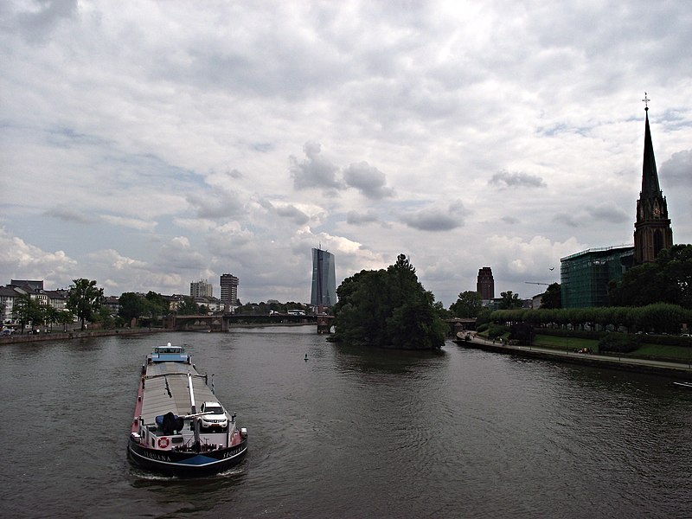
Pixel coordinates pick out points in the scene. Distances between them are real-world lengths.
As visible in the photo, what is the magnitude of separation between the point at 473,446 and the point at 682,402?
24978 millimetres

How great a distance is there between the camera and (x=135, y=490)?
24.9m

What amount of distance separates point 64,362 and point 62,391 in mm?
26583

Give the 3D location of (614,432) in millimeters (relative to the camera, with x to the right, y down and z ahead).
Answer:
(17358, 11209, 36375)

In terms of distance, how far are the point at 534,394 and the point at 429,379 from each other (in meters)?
13.2

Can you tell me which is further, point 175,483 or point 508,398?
point 508,398

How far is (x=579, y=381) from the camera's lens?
199ft

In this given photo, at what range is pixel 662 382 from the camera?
5762 centimetres

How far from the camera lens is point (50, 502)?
77.9ft

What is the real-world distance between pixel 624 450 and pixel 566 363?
49.2m

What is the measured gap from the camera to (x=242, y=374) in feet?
214

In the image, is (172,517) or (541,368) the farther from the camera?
(541,368)

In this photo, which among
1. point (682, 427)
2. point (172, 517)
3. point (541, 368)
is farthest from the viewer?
point (541, 368)

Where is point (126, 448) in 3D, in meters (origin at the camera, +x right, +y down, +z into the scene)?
(-12.24, 10.55, 31.41)

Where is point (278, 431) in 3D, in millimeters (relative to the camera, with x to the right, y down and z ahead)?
(-4298, 10868, 35625)

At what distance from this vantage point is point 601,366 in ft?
236

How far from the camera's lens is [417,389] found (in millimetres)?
53781

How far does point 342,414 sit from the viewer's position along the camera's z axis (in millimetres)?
41000

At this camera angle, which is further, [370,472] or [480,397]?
[480,397]

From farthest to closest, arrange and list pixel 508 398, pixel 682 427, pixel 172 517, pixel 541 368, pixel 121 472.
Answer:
pixel 541 368 > pixel 508 398 > pixel 682 427 > pixel 121 472 > pixel 172 517

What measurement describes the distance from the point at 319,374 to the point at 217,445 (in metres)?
38.2

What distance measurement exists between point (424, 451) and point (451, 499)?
7264 millimetres

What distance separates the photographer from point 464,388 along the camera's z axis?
5478cm
